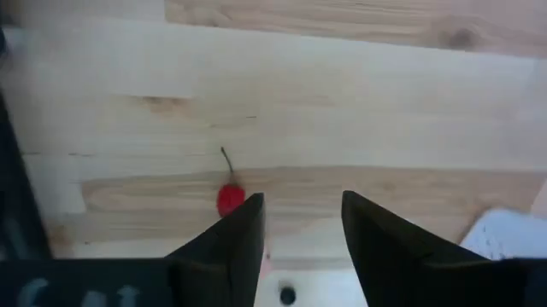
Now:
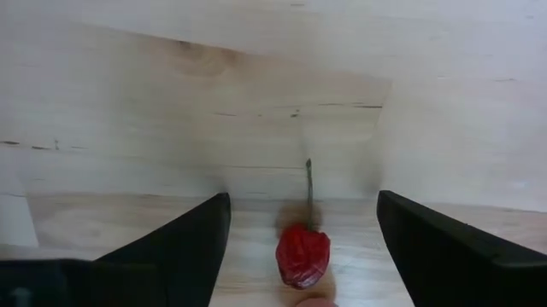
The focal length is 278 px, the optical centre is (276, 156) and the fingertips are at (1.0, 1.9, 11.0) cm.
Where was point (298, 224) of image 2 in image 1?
[226, 184]
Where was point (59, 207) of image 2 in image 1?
[97, 188]
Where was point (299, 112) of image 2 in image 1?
[215, 124]
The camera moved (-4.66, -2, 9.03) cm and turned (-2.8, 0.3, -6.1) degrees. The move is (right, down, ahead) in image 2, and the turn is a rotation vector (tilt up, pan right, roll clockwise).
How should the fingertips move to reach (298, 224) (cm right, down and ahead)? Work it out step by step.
In image 1: (226, 184)
Lens distortion: small
Without the rotation = (226, 184) rotated by (2.8, -0.3, 6.1) degrees = (223, 165)
Disparity in x = 223 - 298 = -75 px
Pixels from centre = 223 - 276 = -53 px
Depth = (focal length * move right - pixels from centre * move ahead) / disparity = (278 * (-4.66) - (-53) * 9.03) / (-75) = (-1295.48 - (-478.59)) / (-75) = -816.89 / (-75) = 10.9 cm
Right of the camera = (x - centre x) * depth / focal length = (298 - 276) * 10.9 / 278 = 0.9 cm
Down from the camera = (y - centre y) * depth / focal length = (224 - 156) * 10.9 / 278 = 2.7 cm
From the fingertips = (right, down, depth) - fingertips = (0.9, 2.7, 10.9) - (1.0, 1.9, 11.0) = (-0.1, 0.8, -0.1) cm
Between the fingers? yes
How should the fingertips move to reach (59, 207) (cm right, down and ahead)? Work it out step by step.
In image 1: (97, 188)
Lens distortion: small
Without the rotation = (97, 188) rotated by (2.8, -0.3, 6.1) degrees = (94, 155)
Disparity in y = 155 - 207 = -52 px
Pixels from centre = 155 - 156 = -1 px
Depth = (focal length * move down - pixels from centre * move ahead) / disparity = (278 * (-2) - (-1) * 9.03) / (-52) = (-556 - (-9.03)) / (-52) = -546.97 / (-52) = 10.5 cm
Right of the camera = (x - centre x) * depth / focal length = (59 - 276) * 10.5 / 278 = -8.2 cm
Down from the camera = (y - centre y) * depth / focal length = (207 - 156) * 10.5 / 278 = 1.9 cm
From the fingertips = (right, down, depth) - fingertips = (-8.2, 1.9, 10.5) - (1.0, 1.9, 11.0) = (-9.2, 0.0, -0.5) cm
Between the fingers? no
